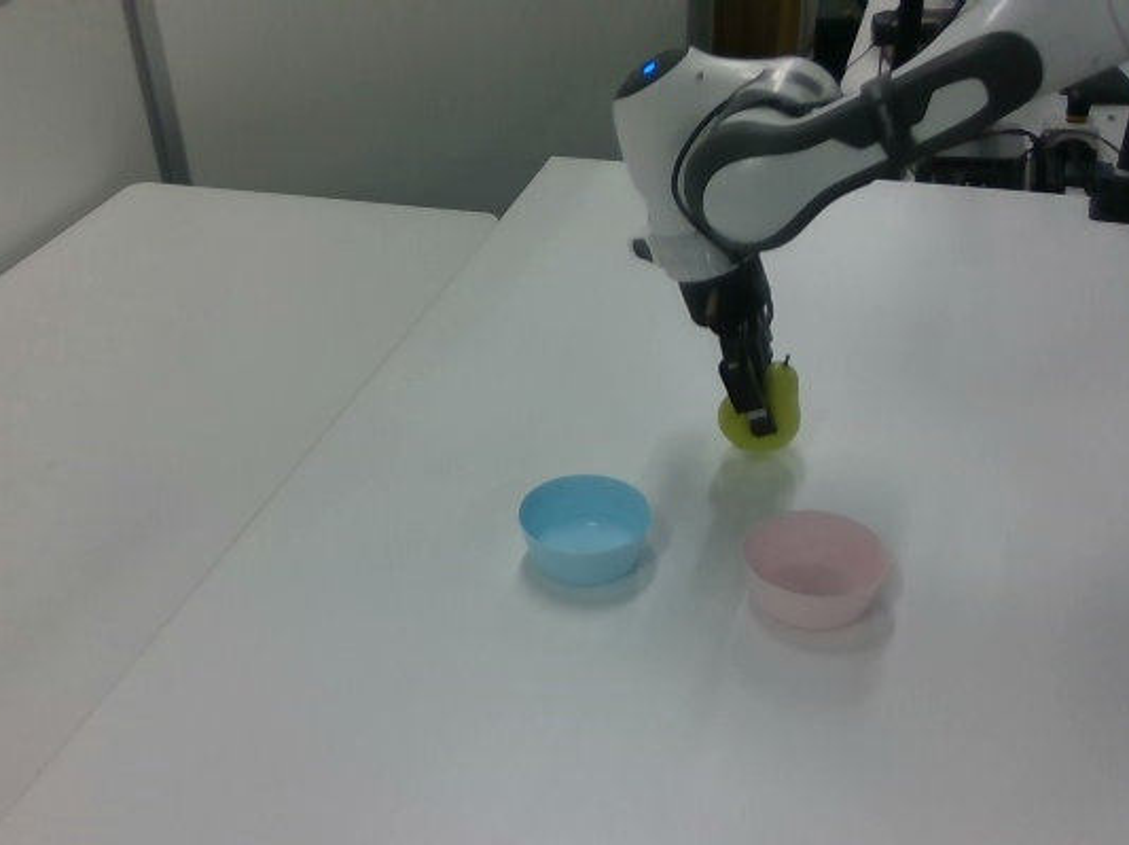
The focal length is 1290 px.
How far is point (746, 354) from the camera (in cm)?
116.0
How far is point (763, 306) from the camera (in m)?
1.147
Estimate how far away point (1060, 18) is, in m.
0.859
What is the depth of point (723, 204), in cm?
96.6
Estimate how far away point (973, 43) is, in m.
0.869
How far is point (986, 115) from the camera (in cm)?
88.8
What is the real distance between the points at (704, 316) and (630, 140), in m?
0.177
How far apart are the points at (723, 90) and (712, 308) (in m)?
0.193
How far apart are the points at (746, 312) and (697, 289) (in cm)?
4.8
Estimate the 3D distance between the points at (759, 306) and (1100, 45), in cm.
35.0
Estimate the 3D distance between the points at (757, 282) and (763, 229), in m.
0.168
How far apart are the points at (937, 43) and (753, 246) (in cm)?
19.0
